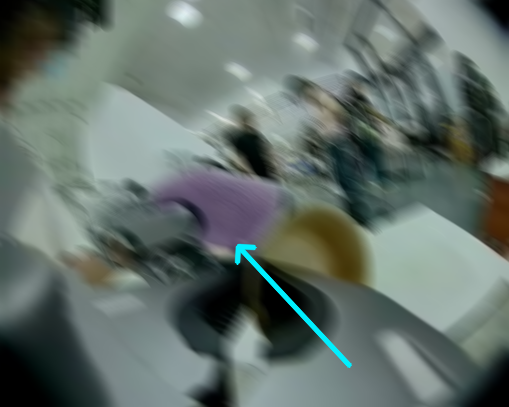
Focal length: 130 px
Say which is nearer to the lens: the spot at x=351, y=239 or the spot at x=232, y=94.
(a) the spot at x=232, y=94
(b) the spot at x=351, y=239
b
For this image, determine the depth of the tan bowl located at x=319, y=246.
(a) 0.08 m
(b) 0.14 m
b
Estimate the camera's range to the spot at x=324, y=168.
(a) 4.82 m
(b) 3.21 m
b
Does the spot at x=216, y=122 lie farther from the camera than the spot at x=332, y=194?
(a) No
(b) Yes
b
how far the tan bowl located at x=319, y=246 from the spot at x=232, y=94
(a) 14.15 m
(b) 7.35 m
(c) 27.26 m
b
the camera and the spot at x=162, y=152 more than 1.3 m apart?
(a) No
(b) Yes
b
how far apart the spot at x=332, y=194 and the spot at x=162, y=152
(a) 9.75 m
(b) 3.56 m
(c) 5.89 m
b
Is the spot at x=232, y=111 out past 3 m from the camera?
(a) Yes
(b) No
a
